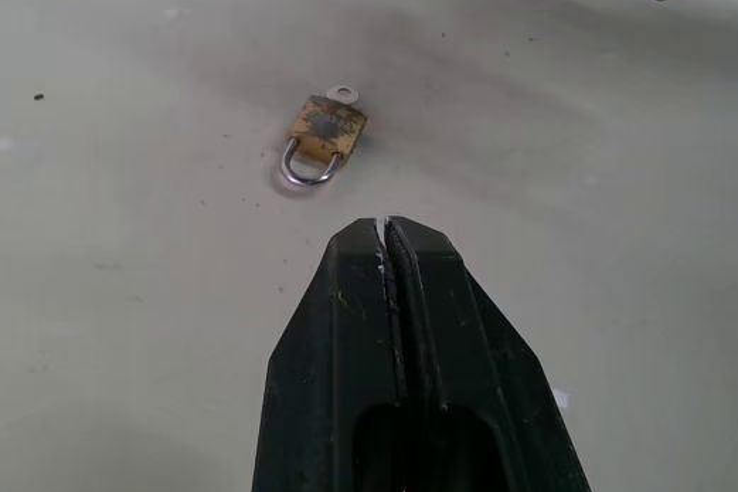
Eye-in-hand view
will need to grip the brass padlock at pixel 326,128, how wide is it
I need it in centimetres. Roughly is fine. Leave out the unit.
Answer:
2
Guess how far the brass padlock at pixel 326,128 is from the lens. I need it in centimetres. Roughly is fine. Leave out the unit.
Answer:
20
